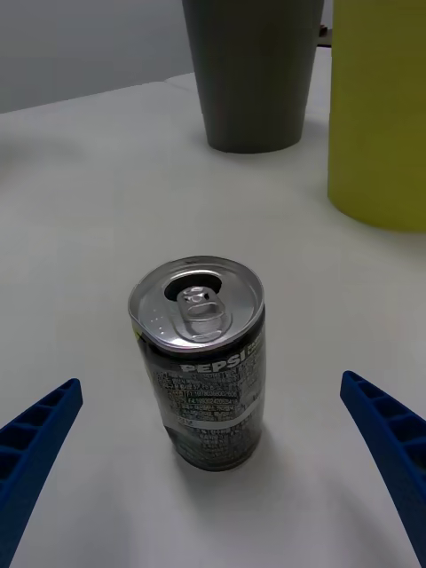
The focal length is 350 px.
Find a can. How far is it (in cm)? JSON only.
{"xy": [201, 340], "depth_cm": 12.1}
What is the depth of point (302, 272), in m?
0.30
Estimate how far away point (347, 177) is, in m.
0.34
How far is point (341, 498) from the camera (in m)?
0.17
